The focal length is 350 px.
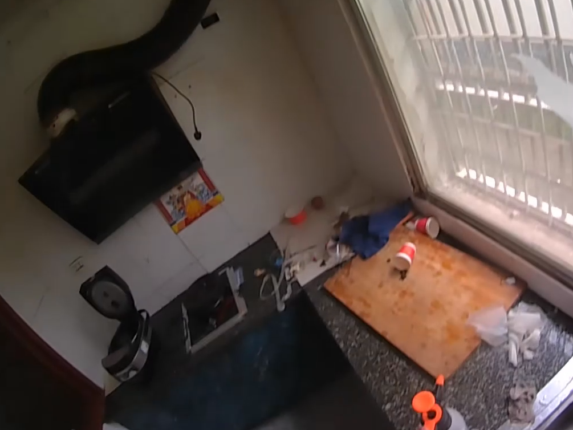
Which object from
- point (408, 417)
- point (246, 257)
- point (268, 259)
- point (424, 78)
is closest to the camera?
point (408, 417)

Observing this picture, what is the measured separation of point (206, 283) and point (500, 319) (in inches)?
55.80

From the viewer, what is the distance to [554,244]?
0.812 metres

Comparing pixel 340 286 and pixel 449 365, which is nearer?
pixel 449 365

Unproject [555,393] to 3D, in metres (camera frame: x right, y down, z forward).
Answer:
(0.633, 0.449, 0.584)

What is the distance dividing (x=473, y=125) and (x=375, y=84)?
14.57 inches

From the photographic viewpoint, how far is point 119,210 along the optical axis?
5.480ft

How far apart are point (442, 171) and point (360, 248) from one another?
467 millimetres

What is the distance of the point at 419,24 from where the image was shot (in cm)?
102.1

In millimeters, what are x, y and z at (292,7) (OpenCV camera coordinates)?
(-24, -976, 1459)

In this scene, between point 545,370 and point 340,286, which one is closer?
point 545,370

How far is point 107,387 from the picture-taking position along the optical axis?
151.8 cm

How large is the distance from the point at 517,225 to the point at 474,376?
522 mm

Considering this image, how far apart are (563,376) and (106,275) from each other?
188.3 centimetres

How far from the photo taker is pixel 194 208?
68.15 inches

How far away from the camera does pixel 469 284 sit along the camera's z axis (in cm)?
98.6

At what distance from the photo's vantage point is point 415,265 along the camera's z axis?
3.836 ft

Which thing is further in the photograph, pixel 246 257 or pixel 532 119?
pixel 246 257

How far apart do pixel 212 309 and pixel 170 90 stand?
1.008 metres

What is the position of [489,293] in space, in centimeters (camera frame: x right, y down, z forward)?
(60.3, 24.1, 91.0)

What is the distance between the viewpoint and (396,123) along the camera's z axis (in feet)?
3.820

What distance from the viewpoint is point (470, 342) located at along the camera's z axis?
0.839 metres

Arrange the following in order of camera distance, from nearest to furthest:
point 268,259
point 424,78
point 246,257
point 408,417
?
point 408,417, point 424,78, point 268,259, point 246,257
